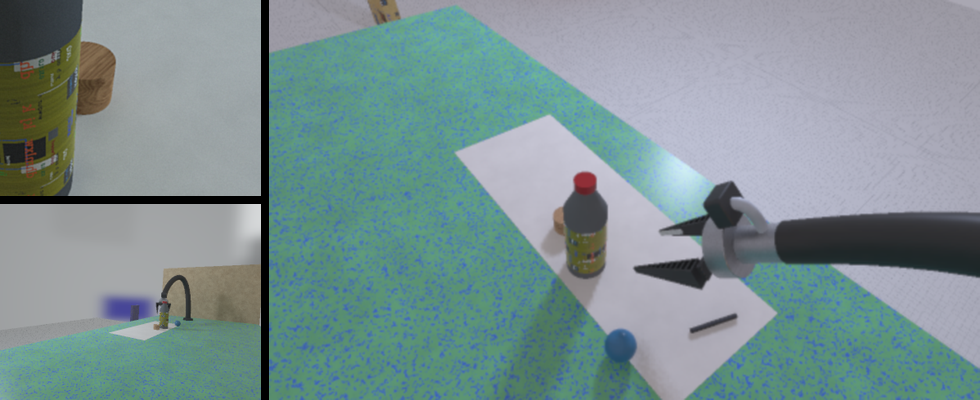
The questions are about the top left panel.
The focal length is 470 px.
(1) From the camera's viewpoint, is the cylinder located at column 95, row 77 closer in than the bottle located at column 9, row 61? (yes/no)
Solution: no
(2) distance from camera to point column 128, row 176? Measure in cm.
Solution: 27.0 centimeters
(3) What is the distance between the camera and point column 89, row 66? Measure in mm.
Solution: 293 millimeters
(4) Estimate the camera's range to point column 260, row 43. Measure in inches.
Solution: 15.1 inches
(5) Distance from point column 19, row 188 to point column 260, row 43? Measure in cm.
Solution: 23.9 centimeters
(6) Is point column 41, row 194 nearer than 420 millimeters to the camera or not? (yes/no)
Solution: yes
